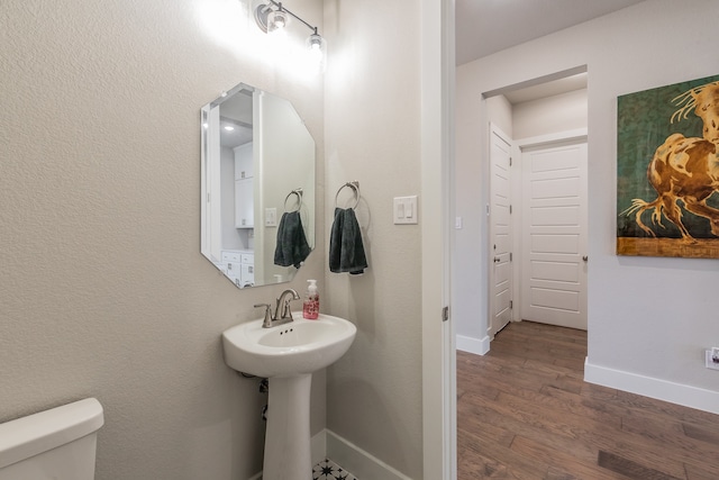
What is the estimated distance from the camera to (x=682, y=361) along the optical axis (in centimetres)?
193

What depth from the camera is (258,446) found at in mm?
1313

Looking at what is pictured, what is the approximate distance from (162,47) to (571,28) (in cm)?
274

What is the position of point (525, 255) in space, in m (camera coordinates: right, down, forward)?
(2.06, 0.20, 3.78)

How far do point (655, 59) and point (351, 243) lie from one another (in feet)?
7.81

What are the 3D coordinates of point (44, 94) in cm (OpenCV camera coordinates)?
(-86, -39, 83)

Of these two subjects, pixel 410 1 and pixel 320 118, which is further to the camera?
pixel 320 118

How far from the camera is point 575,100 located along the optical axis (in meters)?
3.31

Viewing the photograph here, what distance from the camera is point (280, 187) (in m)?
1.41

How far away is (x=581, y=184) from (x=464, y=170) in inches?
61.4

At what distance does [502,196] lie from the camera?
3346 millimetres

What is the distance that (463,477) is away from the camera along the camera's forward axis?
4.60ft

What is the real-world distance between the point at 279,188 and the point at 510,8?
2072 millimetres

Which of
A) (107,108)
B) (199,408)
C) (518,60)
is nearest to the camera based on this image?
(107,108)

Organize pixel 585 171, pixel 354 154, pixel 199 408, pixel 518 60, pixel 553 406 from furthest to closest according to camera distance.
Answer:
pixel 585 171 → pixel 518 60 → pixel 553 406 → pixel 354 154 → pixel 199 408

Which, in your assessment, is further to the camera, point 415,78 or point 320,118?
point 320,118

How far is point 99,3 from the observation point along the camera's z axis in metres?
0.91

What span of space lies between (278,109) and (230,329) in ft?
3.21

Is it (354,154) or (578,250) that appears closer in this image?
(354,154)

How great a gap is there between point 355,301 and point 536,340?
2.61 metres

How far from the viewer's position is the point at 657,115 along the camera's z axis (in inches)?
77.2

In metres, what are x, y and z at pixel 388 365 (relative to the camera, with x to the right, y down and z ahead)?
(0.13, 0.55, 1.34)

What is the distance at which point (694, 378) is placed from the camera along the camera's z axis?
1.89m
